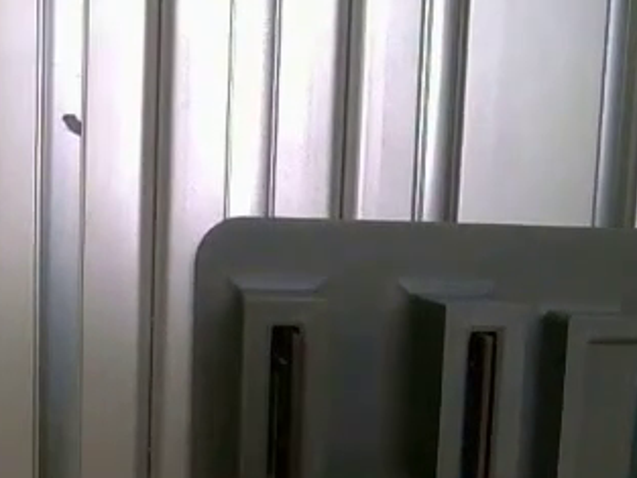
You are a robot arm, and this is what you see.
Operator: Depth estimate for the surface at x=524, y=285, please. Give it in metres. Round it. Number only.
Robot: 0.17
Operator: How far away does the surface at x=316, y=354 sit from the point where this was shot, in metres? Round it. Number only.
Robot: 0.15
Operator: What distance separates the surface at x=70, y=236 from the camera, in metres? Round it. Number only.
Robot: 0.17
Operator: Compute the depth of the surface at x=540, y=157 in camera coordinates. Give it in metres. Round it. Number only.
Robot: 0.18
